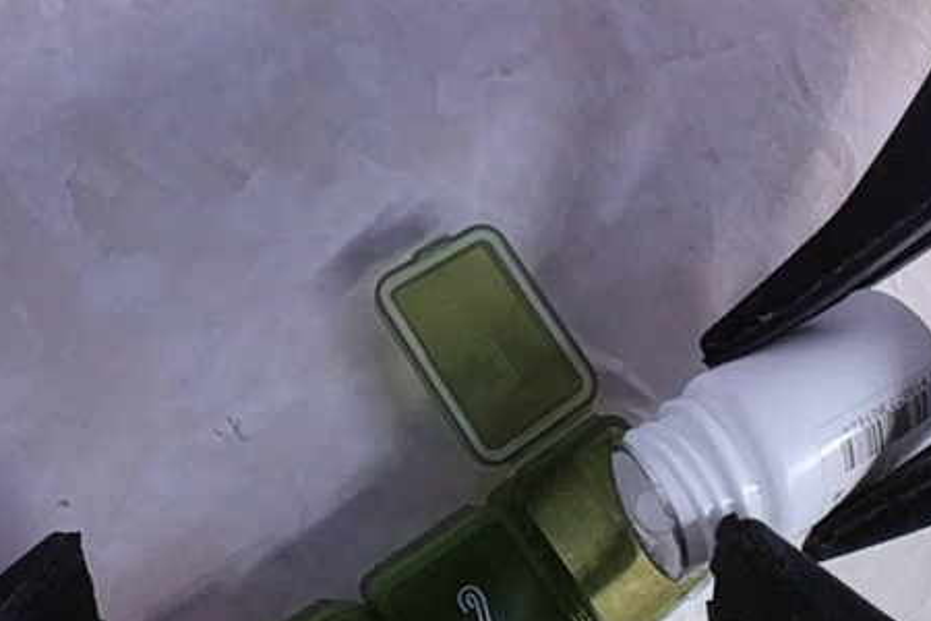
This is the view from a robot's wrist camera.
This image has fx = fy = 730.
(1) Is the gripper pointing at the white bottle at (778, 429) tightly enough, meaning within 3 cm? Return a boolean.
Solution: false
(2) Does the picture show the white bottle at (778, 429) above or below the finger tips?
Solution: above
